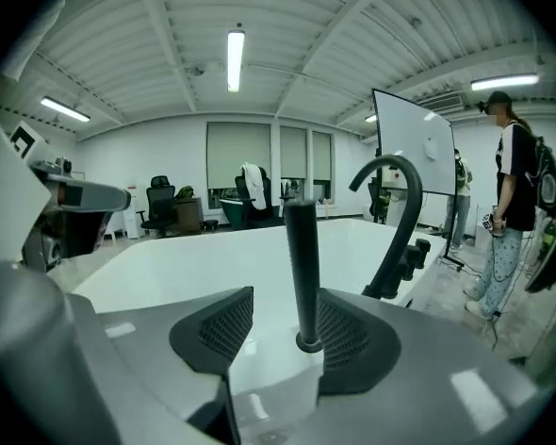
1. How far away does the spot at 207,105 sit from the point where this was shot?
2.44 m
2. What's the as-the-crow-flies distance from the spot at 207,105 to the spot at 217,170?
1.51 m
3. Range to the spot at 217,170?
3.02 m
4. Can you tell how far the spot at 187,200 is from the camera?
2.40 m
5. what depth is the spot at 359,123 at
3.00 m
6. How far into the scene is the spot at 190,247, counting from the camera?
0.74 m
